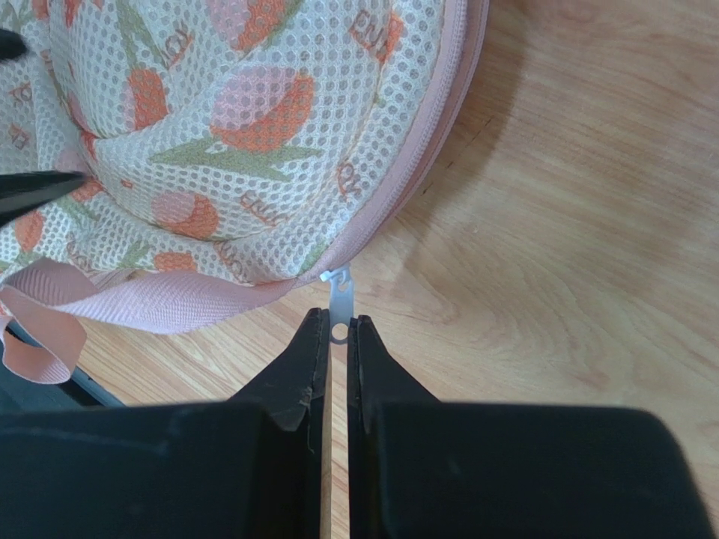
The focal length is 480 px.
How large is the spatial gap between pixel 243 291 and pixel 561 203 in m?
0.097

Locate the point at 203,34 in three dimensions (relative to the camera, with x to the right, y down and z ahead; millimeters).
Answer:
(-42, -63, 128)

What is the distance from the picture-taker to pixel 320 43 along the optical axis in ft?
0.388

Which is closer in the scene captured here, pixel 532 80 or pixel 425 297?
pixel 532 80

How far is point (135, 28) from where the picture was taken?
0.447 feet

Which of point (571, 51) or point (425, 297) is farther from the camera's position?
point (425, 297)

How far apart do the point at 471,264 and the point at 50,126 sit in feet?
0.534

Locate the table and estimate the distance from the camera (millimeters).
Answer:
(636, 224), 134 millimeters

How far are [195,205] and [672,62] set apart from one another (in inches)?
5.28

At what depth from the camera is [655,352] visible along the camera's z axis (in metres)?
0.143

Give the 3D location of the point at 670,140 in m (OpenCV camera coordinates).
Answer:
(0.079, -0.033, 0.125)

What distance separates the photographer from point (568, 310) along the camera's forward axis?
150mm

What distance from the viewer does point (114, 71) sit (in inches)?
5.62

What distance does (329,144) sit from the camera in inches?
5.05

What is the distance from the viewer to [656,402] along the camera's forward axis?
5.81 inches

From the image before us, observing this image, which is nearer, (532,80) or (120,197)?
(532,80)

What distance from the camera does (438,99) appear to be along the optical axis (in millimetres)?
118

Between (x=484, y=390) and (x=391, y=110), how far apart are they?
10.5 centimetres
